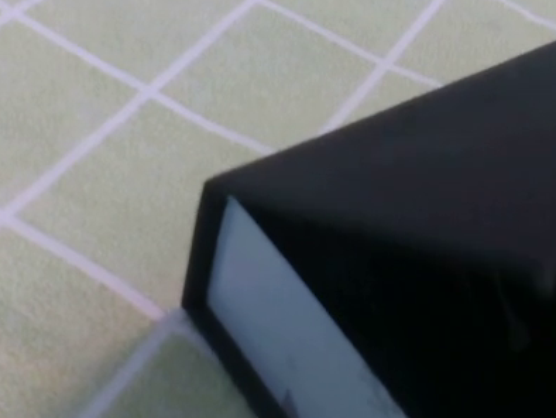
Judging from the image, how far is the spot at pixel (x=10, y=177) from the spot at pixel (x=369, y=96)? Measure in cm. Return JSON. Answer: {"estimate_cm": 8.6}
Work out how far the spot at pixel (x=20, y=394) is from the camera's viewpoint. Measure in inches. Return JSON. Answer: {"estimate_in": 5.7}
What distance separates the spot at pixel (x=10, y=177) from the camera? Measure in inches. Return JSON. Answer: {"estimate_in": 6.8}
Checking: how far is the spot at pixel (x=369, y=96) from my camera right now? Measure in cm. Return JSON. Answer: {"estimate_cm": 20.7}
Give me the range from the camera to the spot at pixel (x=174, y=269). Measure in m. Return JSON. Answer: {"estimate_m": 0.165}
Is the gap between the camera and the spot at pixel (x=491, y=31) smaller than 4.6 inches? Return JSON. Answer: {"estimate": false}
